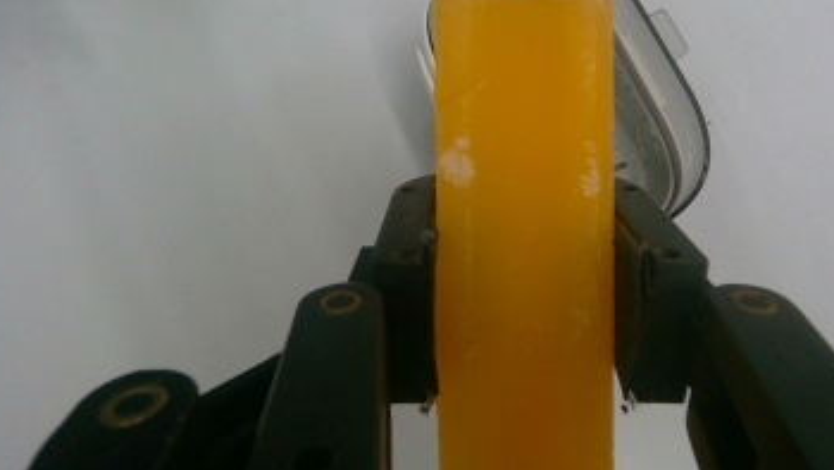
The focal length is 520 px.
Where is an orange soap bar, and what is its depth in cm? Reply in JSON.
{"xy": [523, 311], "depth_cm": 8.4}
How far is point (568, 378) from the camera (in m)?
0.084
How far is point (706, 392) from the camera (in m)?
0.070
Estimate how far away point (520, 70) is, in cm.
8.3
